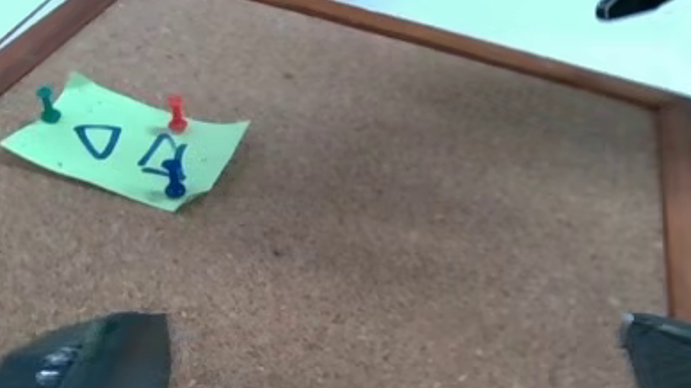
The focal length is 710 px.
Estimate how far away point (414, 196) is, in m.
0.26
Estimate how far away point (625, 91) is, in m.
0.33
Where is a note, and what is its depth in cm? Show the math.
Pixel: (125, 141)
Opposite edges: (40, 119), (222, 170)
Size in pixels = √((222 - 40)² + (170 - 119)²) = 189 px
Physical size ≈ 7.2 cm
Depth = focal length × physical size / size in pixels = 710 × 7.2 / 189 = 27.0 cm
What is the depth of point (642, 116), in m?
0.33
